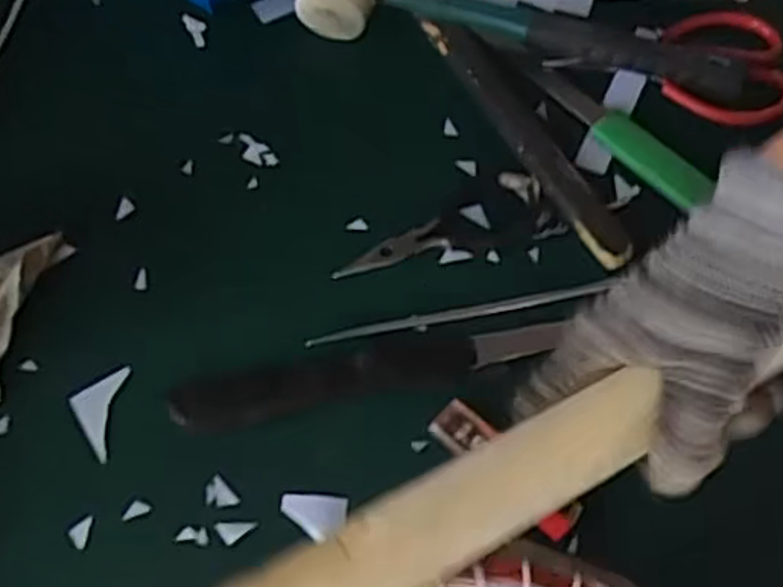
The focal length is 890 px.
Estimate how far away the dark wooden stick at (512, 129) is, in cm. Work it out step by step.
Endpoints: (439, 25), (625, 264)
Physical size ≈ 18.8 cm
Size in the image = √((625 − 439)² + (264 − 25)²) = 303 px
Depth = focal length × physical size / size in the image = 890 × 18.8 / 303 = 55.2 cm
